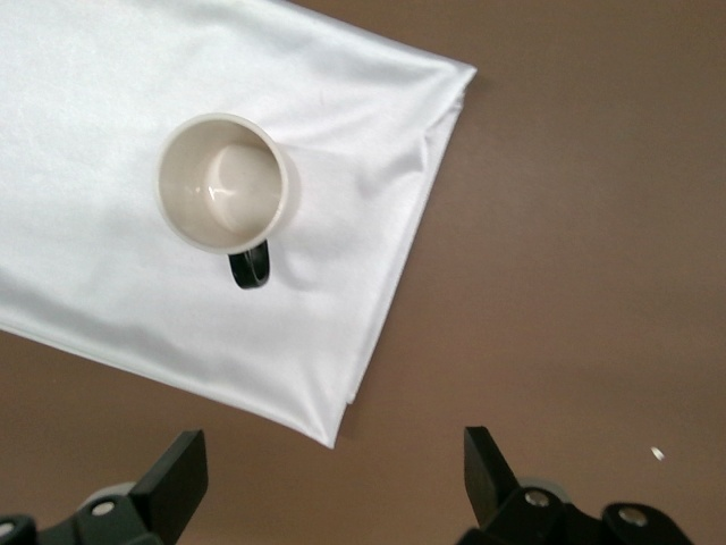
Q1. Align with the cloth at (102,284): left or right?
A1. Left.

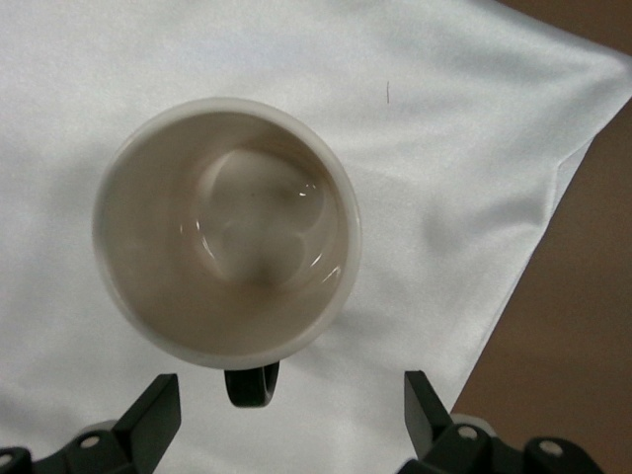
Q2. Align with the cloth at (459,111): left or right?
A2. Right.

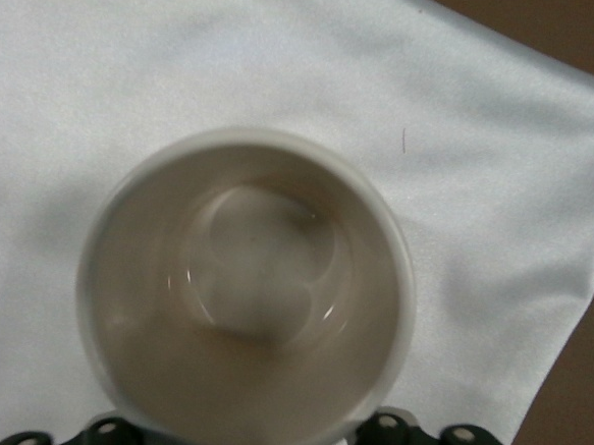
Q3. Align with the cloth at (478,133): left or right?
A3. Right.

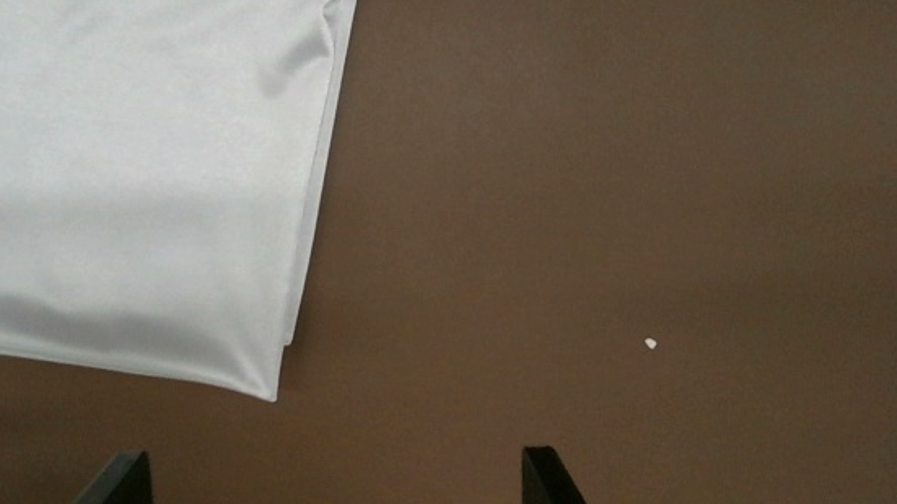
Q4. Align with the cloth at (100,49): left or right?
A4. Left.

